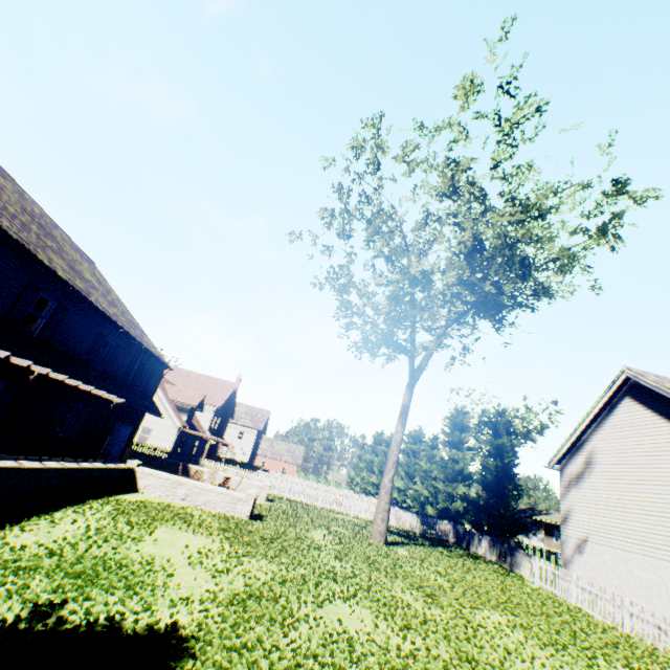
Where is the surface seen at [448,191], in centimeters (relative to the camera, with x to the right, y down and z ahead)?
(570, -722, 1680)

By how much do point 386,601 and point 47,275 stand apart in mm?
16238

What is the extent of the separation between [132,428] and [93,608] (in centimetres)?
1858

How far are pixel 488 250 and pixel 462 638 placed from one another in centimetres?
1712

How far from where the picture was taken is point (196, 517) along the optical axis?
11.6 metres

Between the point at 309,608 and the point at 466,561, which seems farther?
the point at 466,561

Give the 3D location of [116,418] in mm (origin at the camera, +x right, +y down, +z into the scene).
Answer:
(-13459, 5132, 20656)

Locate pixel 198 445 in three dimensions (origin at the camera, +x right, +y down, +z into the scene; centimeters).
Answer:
(-1574, 1272, 3859)

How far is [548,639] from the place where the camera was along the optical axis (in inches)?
339

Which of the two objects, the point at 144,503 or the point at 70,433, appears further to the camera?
the point at 70,433

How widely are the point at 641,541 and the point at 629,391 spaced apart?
6.41 metres

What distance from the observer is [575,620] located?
11219mm

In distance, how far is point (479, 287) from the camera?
2070cm

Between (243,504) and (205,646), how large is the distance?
8844 millimetres

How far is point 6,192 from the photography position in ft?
44.6

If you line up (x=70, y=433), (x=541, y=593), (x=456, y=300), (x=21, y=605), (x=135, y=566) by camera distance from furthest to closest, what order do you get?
(x=456, y=300) > (x=70, y=433) > (x=541, y=593) > (x=135, y=566) > (x=21, y=605)

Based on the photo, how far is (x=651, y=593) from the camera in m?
12.8

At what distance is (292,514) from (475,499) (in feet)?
60.3

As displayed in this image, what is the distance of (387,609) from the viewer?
806 cm

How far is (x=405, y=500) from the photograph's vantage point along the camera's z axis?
44406 millimetres

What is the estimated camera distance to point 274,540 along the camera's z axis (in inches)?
433

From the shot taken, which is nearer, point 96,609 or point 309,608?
point 96,609

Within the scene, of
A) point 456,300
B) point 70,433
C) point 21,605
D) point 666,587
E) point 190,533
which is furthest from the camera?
point 456,300
